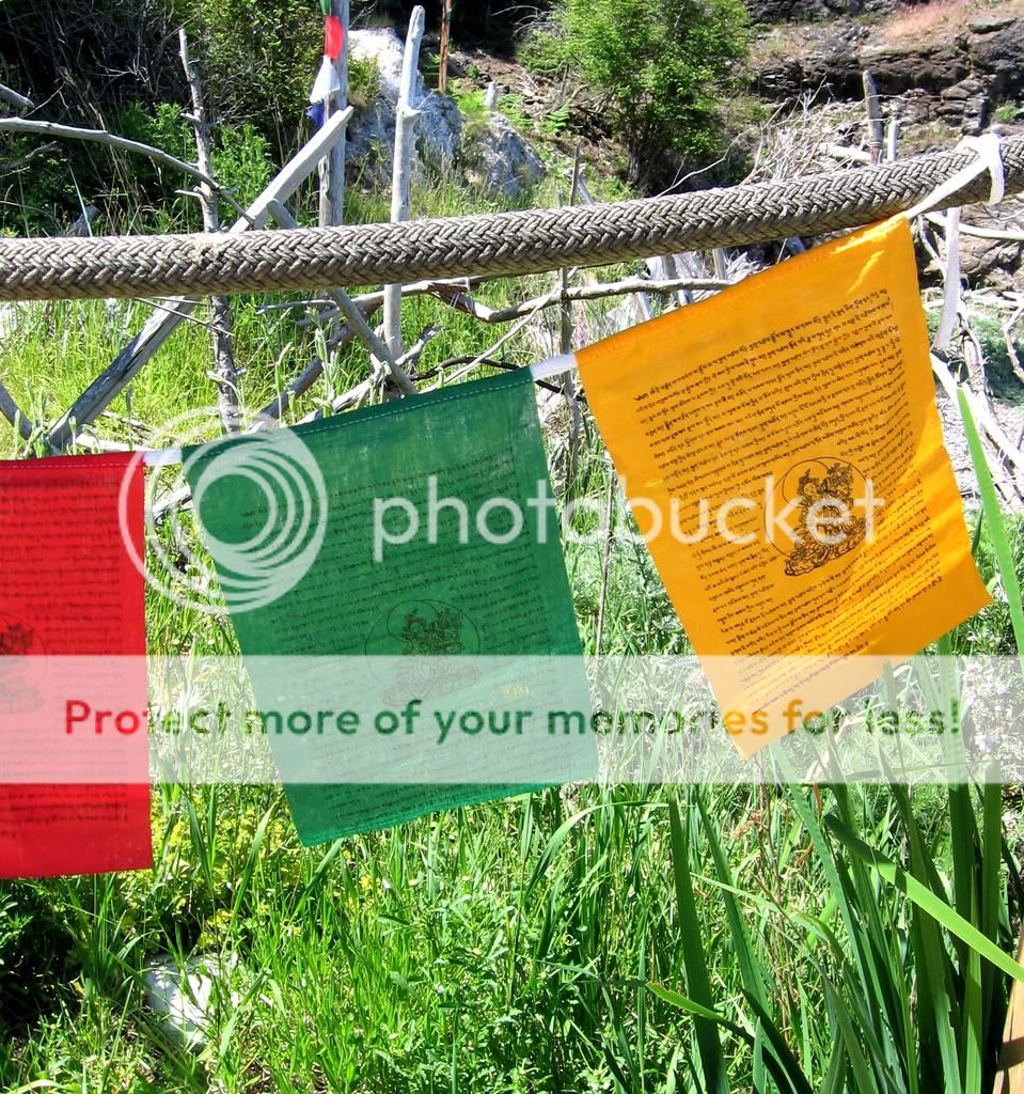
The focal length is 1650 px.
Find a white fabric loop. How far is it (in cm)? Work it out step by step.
Position in the image: (970, 173)
Opposite edges: (907, 219), (1002, 150)
Apparent size = √((1002 - 907)² + (219 - 150)²) = 117 px
Actual size ≈ 7.2 cm
Distance from the camera = focal length × actual size / apparent size = 1650 × 7.2 / 117 = 101.5 cm
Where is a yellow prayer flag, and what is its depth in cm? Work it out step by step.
Position in the image: (791, 474)
Opposite edges: (774, 269), (813, 712)
Apparent size = √((813 - 774)² + (712 - 269)²) = 445 px
Actual size ≈ 27.9 cm
Distance from the camera = focal length × actual size / apparent size = 1650 × 27.9 / 445 = 103.4 cm
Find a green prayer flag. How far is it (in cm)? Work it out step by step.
Position in the image: (400, 603)
Opposite edges: (351, 412), (453, 807)
Apparent size = √((453 - 351)² + (807 - 412)²) = 408 px
Actual size ≈ 25.7 cm
Distance from the camera = focal length × actual size / apparent size = 1650 × 25.7 / 408 = 103.9 cm
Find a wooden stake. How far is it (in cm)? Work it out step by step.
Position in the image: (215, 223)
Opposite edges: (182, 30), (234, 430)
Apparent size = √((234 - 182)² + (430 - 30)²) = 403 px
Actual size ≈ 46.0 cm
Distance from the camera = focal length × actual size / apparent size = 1650 × 46.0 / 403 = 188.3 cm
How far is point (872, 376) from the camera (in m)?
1.035
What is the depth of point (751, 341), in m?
1.009
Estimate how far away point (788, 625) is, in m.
1.051
